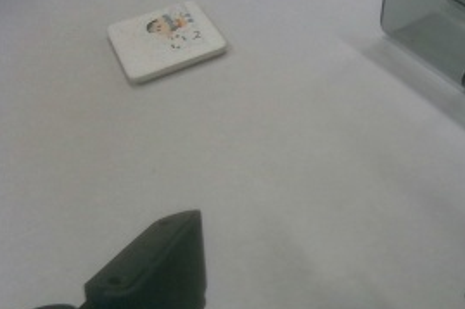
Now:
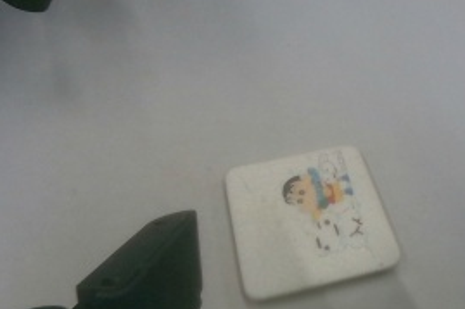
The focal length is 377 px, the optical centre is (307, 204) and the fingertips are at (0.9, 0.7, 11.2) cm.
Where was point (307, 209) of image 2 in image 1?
[164, 32]
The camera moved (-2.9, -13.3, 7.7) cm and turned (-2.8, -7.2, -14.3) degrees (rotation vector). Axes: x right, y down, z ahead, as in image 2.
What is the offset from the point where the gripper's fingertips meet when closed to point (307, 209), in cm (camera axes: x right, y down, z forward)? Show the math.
Same point in image 1: (164, 32)
Lens distortion: small
With the camera's turn undone = (164, 32) rotated by (2.8, 7.2, 14.3) degrees = (261, -9)
Parallax in y = -9 − 209 = -218 px
Pixels from centre = -9 − 204 = -213 px
Depth = (focal length × move down − pixels from centre × move ahead) / parallax = (377 × (-13.3) − (-213) × 7.7) / (-218) = (-5014.1 − (-1640.1)) / (-218) = -3374 / (-218) = 15.5 cm
Right of the camera = (x − centre x) × depth / focal length = (307 − 307) × 15.5 / 377 = 0.0 cm
Down from the camera = (y − centre y) × depth / focal length = (209 − 204) × 15.5 / 377 = 0.2 cm
Offset = (right, down, depth) − fingertips = (0.0, 0.2, 15.5) − (0.9, 0.7, 11.2) = (-0.9, -0.5, 4.3) cm
Is that point where the fingertips would close? no
